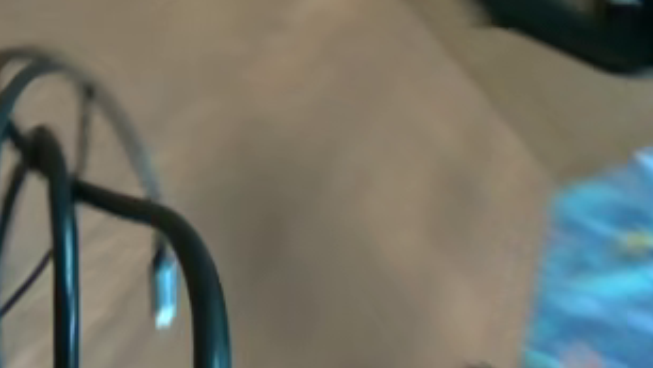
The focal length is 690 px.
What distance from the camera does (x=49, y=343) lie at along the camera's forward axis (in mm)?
400

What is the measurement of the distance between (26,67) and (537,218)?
0.657m

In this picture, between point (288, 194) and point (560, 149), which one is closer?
point (288, 194)

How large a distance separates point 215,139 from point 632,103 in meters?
0.584

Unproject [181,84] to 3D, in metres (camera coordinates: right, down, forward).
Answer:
(-0.122, -0.084, 0.572)

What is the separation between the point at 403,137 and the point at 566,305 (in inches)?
20.83

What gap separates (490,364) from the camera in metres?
0.711

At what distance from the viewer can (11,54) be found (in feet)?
1.524

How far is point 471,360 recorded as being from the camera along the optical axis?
690mm

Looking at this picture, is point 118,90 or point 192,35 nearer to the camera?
point 118,90

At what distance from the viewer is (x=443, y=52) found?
0.932 metres

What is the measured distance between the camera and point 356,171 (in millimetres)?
689

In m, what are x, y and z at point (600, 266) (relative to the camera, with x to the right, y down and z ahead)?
(0.396, 0.122, 1.082)

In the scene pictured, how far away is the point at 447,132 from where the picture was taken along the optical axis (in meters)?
0.845

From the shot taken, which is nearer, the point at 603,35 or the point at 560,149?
the point at 603,35

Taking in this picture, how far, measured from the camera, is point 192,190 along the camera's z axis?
53.2 cm

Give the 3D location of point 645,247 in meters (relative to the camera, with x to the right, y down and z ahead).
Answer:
(0.437, 0.089, 1.034)

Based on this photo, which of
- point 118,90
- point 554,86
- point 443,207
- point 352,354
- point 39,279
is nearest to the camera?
point 39,279

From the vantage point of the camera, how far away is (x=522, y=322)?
0.783m

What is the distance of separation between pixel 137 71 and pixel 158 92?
2.4 centimetres

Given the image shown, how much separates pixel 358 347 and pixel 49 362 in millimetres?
273

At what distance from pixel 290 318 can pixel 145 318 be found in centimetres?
13.2

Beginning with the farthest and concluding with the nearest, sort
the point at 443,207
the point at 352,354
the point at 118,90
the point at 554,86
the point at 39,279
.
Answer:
the point at 554,86
the point at 443,207
the point at 352,354
the point at 118,90
the point at 39,279
